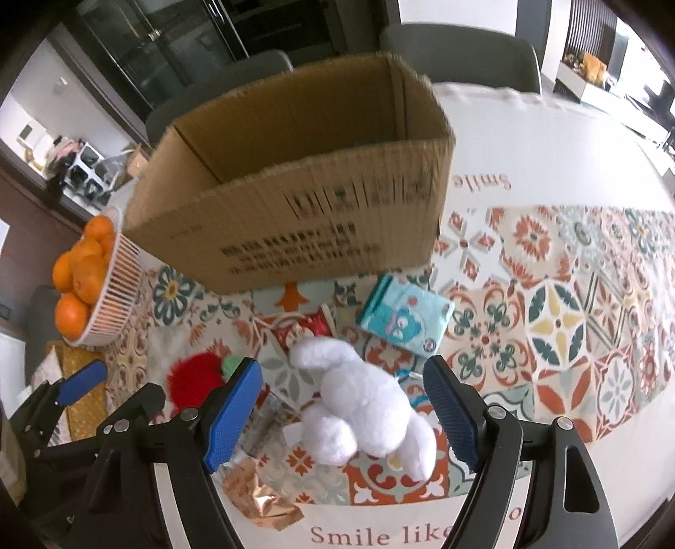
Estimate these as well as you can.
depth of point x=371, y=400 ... 16.9 cm
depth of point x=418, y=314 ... 20.7 cm
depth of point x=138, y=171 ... 111.9 cm
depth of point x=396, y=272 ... 25.1 cm
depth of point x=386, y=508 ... 18.0 cm
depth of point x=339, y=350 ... 20.4 cm
